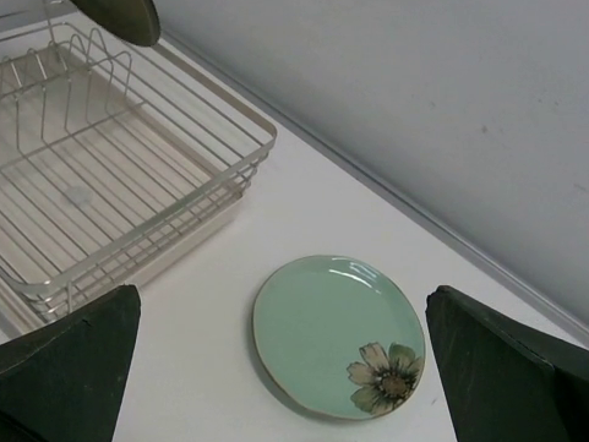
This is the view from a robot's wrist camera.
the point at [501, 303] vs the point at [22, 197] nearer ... the point at [22, 197]
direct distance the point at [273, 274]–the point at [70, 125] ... 0.332 m
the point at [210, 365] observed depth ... 0.486 m
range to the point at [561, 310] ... 0.672 m
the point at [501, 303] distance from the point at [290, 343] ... 0.304 m
